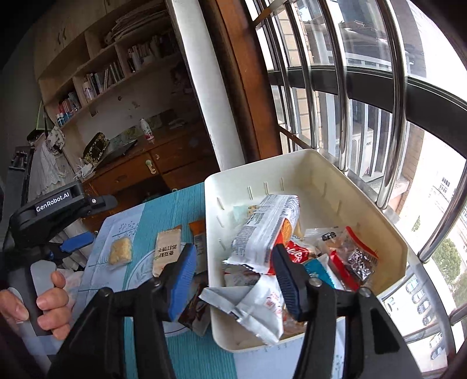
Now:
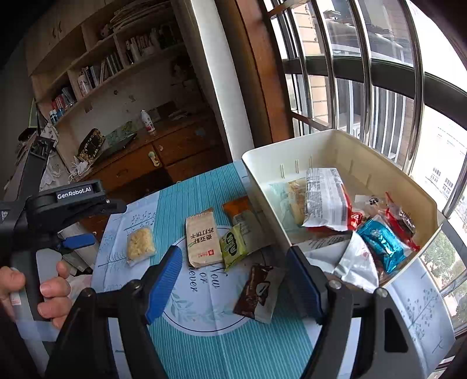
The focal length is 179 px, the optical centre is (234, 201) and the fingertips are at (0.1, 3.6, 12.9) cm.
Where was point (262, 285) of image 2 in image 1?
[201, 303]
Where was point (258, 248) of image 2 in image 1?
[203, 270]
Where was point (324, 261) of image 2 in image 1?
[228, 300]
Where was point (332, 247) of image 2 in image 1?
[239, 288]
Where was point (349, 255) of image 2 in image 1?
[247, 301]
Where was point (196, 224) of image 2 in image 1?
[164, 240]
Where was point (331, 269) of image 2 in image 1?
[228, 309]
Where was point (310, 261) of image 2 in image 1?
[212, 297]
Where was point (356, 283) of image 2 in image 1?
[250, 328]
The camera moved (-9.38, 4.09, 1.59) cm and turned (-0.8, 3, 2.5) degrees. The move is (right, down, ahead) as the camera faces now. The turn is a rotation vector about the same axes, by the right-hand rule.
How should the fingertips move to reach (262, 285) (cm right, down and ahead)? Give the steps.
Same point in image 1: (201, 303)
Lens distortion: too large to triangulate
Depth by eye ≈ 22.3 cm
Right of the camera ≈ 3.9 cm
Down from the camera ≈ 11.5 cm
Offset = (right, down, depth) - fingertips = (3.9, 11.5, 22.3) - (0.1, 3.6, 12.9) = (3.8, 7.9, 9.4) cm
Between the fingers? no
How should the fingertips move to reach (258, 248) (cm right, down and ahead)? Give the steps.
Same point in image 1: (203, 270)
Lens distortion: small
Without the rotation = (203, 270) rotated by (0.8, -3, -2.5) degrees = (196, 269)
Parallax in x = 196 - 258 = -62 px
Pixels from centre = 196 - 234 = -38 px
Depth = (focal length × move right - pixels from centre × move ahead) / parallax = (179 × (-9.38) - (-38) × 1.59) / (-62) = (-1679.02 - (-60.42)) / (-62) = -1618.6 / (-62) = 26.1 cm
Right of the camera ≈ 3.6 cm
Down from the camera ≈ 7.1 cm
Offset = (right, down, depth) - fingertips = (3.6, 7.1, 26.1) - (0.1, 3.6, 12.9) = (3.5, 3.5, 13.2) cm
Between the fingers? no
